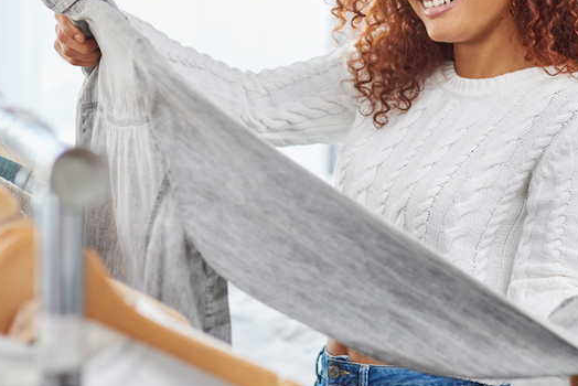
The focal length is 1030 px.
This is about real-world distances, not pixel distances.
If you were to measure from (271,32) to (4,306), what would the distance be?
3390 millimetres

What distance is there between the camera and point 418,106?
130cm

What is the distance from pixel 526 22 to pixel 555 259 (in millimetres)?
317

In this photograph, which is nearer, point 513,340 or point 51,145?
point 51,145

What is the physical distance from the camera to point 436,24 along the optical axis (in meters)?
1.22

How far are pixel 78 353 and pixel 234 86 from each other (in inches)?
29.3

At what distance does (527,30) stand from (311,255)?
487 millimetres

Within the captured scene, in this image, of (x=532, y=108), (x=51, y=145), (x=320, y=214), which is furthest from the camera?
(x=532, y=108)

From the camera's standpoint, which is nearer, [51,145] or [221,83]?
[51,145]

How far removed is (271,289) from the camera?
0.92 meters

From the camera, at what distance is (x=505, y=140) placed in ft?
3.83

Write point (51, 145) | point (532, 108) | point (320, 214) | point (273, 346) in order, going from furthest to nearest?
point (273, 346) → point (532, 108) → point (320, 214) → point (51, 145)

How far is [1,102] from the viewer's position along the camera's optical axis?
2.28 ft

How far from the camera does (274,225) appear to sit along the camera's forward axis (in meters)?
0.90

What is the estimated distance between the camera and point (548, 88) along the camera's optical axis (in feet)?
3.83

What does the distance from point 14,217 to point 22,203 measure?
489 millimetres

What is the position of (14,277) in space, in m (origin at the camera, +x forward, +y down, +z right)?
(0.67, 0.05, -0.17)

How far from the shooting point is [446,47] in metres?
1.36

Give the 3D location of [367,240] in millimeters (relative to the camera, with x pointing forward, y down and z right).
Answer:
(900, 42, 69)

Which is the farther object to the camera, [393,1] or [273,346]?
[273,346]

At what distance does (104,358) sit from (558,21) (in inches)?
29.7

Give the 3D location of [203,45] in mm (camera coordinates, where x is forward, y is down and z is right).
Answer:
(3867, -556, -322)

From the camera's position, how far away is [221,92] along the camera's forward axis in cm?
125
